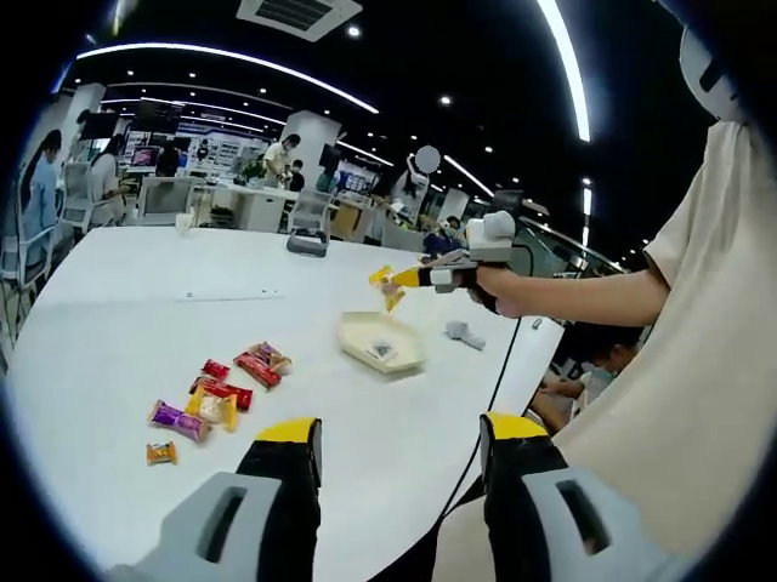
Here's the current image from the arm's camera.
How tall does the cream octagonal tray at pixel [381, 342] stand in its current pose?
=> It's 1.0 inches tall.
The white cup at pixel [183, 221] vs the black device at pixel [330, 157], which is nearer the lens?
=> Looks like the white cup.
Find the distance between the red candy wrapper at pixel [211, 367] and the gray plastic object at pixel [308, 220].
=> approx 113.8 inches
